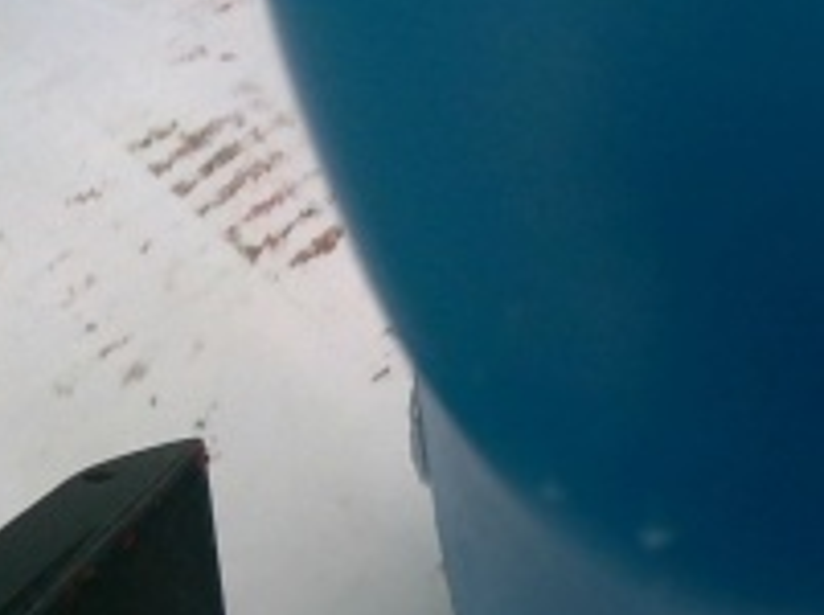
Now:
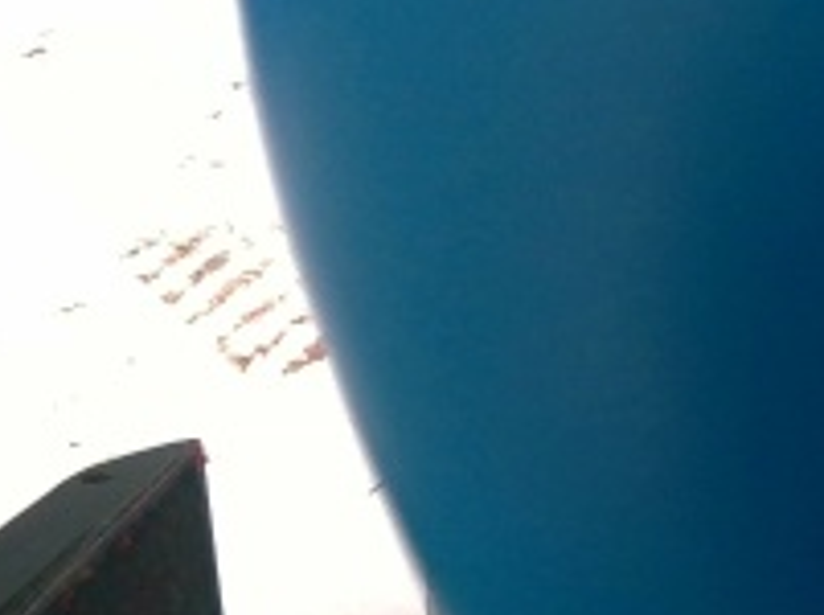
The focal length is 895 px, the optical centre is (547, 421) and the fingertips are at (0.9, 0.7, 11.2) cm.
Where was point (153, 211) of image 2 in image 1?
[164, 102]
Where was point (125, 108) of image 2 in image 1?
out of view
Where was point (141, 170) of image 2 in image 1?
[151, 61]
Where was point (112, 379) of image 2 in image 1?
[127, 266]
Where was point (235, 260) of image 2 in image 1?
[245, 153]
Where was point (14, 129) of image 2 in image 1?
[24, 16]
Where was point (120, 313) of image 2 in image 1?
[134, 202]
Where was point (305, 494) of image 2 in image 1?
[311, 381]
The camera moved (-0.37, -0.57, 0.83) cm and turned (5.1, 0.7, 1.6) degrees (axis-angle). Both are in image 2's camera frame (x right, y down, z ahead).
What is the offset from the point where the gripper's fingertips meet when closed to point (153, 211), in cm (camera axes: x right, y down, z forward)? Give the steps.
In image 1: (164, 102)
Lens distortion: small
Without the rotation = (164, 102) rotated by (-5.1, -0.7, -1.6) degrees = (154, 198)
Disparity in y = 198 - 211 = -13 px
Pixels from centre = 198 - 421 = -223 px
Depth = (focal length × move down - pixels from centre × move ahead) / disparity = (895 × (-0.57) - (-223) × 0.83) / (-13) = (-510.15 - (-185.09)) / (-13) = -325.06 / (-13) = 25.0 cm
Right of the camera = (x - centre x) × depth / focal length = (153 - 547) × 25.0 / 895 = -11.0 cm
Down from the camera = (y - centre y) × depth / focal length = (211 - 421) × 25.0 / 895 = -5.9 cm
From the fingertips = (right, down, depth) - fingertips = (-11.0, -5.9, 25.0) - (0.9, 0.7, 11.2) = (-11.9, -6.6, 13.8) cm
Is that point where the fingertips would close? no
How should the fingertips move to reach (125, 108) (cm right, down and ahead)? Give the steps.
In image 1: out of view, so can't triangulate
Estimated depth ≈ 28.4 cm
Right of the camera = (x - centre x) × depth / focal length = (125 - 547) × 28.4 / 895 = -13.4 cm
Down from the camera = (y - centre y) × depth / focal length = (108 - 421) × 28.4 / 895 = -9.9 cm
From the fingertips = (right, down, depth) - fingertips = (-13.4, -9.9, 28.4) - (0.9, 0.7, 11.2) = (-14.3, -10.6, 17.2) cm
Is that point where the fingertips would close? no
